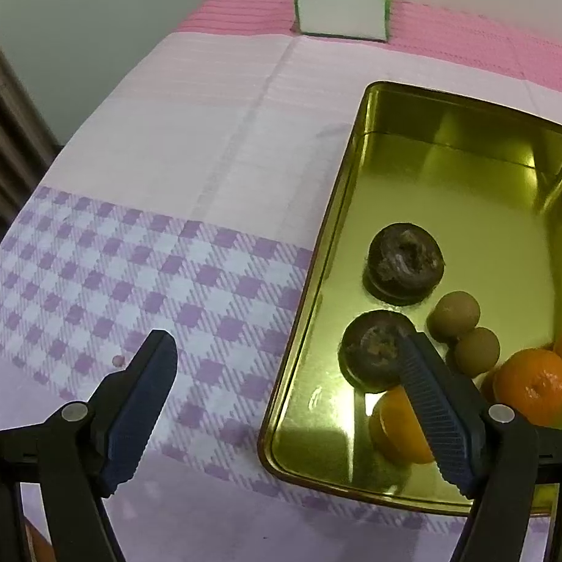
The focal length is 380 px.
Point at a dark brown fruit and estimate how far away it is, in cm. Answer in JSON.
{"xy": [405, 262], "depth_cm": 18.4}
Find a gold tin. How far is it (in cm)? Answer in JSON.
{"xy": [514, 196], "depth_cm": 22.6}
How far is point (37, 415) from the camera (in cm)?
17.2
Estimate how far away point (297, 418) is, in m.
0.169
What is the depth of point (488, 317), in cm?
18.6
